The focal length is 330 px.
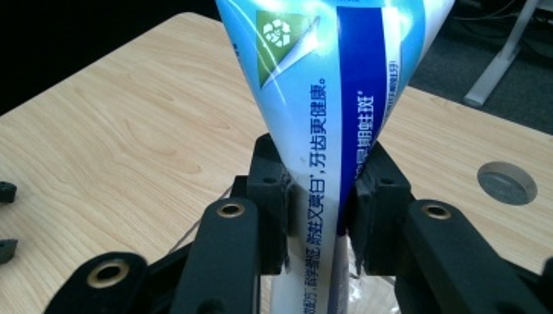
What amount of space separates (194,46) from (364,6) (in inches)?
18.84

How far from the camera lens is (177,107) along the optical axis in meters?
0.414

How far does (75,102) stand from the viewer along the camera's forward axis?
44.0 centimetres

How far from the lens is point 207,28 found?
535 mm

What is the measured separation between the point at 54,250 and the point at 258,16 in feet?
1.085

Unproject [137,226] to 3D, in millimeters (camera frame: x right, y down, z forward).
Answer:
(-128, 64, 313)

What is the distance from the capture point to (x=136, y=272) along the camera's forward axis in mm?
58

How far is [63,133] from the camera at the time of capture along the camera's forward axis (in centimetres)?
40.6

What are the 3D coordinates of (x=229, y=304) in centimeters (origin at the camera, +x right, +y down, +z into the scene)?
(-0.7, 2.1, 4.8)

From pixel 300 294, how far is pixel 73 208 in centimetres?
31.8

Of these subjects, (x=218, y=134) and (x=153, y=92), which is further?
(x=153, y=92)

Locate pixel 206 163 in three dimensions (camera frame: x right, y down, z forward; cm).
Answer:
(-7.3, 0.7, 35.1)

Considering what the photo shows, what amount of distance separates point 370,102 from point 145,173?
12.78 inches

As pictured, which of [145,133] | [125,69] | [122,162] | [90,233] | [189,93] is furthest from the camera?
[125,69]

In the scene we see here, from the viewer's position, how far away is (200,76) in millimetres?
449

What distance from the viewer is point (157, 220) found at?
31.5 cm

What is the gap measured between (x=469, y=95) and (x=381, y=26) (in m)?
1.393

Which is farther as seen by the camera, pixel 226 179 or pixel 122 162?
pixel 122 162

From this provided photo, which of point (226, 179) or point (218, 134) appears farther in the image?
point (218, 134)

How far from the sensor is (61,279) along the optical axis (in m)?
0.289

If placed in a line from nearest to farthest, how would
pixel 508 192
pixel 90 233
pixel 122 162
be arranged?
pixel 508 192 → pixel 90 233 → pixel 122 162

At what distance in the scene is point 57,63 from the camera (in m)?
0.703

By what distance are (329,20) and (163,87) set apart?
41.4cm
